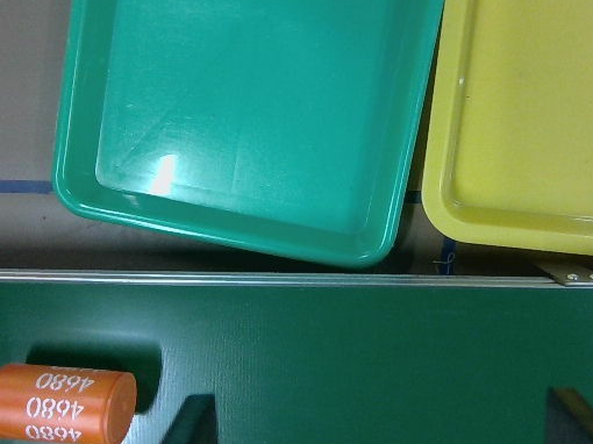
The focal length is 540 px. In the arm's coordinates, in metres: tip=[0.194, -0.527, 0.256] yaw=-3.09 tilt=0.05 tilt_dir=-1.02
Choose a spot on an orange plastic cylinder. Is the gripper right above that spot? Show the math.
Orange plastic cylinder: pixel (30, 402)
Spot straight below the gripper: (363, 274)
Gap right in the image ~ -0.204 m
Gap up in the image ~ -0.068 m
Image right, in the arm's axes = (cos(yaw), sin(yaw)) = (cos(-3.09), sin(-3.09)) = (-0.999, -0.052)
Image up, in the arm's axes = (-sin(yaw), cos(yaw)) = (0.052, -0.999)
Move = gap right * image right + gap up * image up = -0.204 * (-0.999, -0.052) + (-0.068) * (0.052, -0.999) = (0.200, 0.079) m
New position = tip + move = (0.194, -0.527) + (0.200, 0.079) = (0.394, -0.448) m
Length of the move = sqrt(0.200**2 + 0.079**2) = 0.215 m
Lined up (within 0.02 m)? 0.215 >= 0.02, so no
